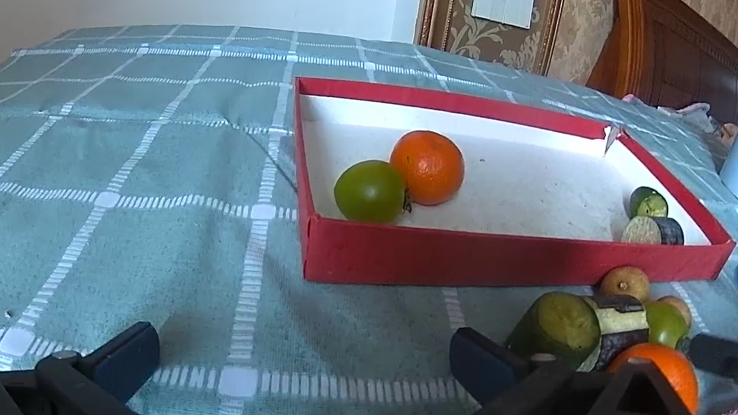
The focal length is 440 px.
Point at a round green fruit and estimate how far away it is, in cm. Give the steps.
Location: (371, 189)
Endpoints: (334, 191), (406, 191)
Size in the image = 406 - 334 = 72 px
Physical size ~ 3.6 cm
Depth = focal length * physical size / size in the image = 440 * 3.6 / 72 = 22.0 cm
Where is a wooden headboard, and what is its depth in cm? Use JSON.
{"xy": [664, 55], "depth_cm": 94.4}
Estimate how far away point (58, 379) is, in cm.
7.9
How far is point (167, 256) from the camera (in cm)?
19.1
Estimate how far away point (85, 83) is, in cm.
37.4
